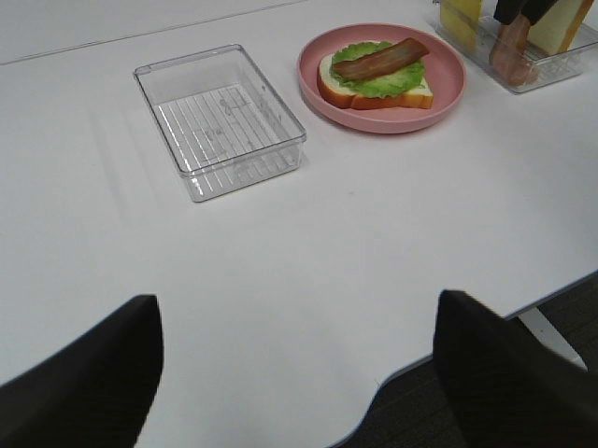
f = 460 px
<question>If the arm reached for the image centre instead of the plate near (445, 70), which way would it need to shift to reach the plate near (445, 70), left or right?
A) right B) left</question>
<answer>A</answer>
<question>If a marble started at the plate near (445, 70) and rolled straight toward the right edge of the photo, would it cross the photo's centre line?
A) no B) yes</question>
<answer>A</answer>
